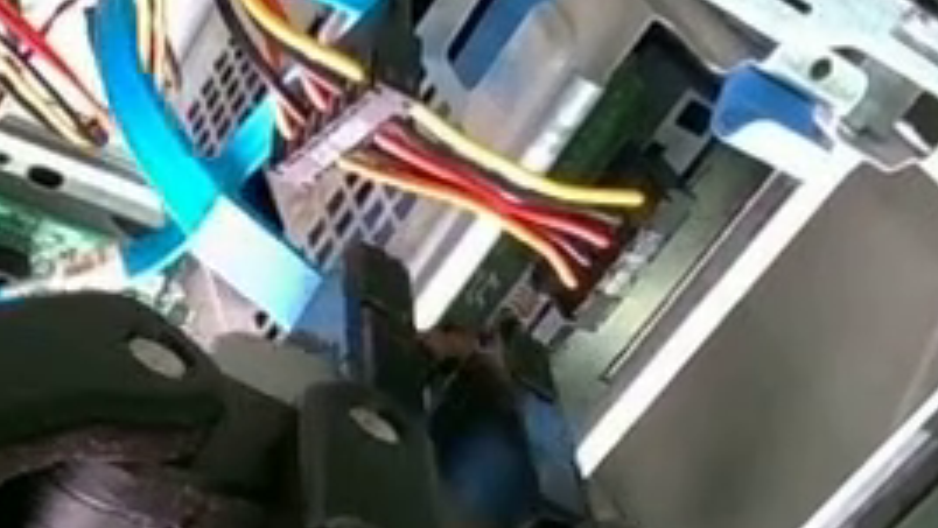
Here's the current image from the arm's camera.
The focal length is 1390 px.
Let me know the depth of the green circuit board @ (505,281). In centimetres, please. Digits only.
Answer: 21.2
